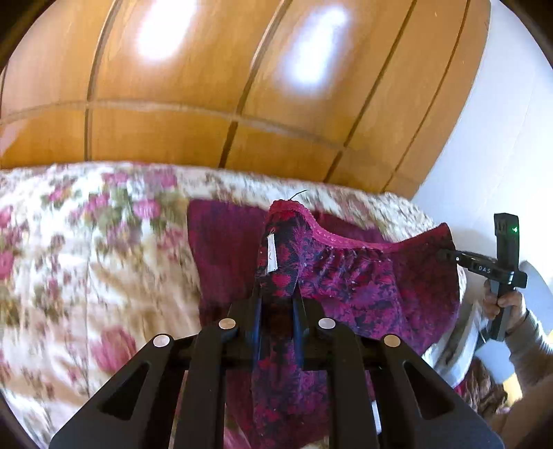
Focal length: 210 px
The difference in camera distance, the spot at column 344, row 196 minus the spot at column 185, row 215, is 13.4 inches.
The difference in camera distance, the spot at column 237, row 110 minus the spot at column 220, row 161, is -3.2 inches.
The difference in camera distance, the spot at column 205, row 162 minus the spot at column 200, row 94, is 5.2 inches.
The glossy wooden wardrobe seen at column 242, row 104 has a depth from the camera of 17.9 inches.
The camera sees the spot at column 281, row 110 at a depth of 19.9 inches.
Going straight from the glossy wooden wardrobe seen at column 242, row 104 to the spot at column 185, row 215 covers 12.5 inches.
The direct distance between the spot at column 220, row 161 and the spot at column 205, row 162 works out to 1.7 inches.
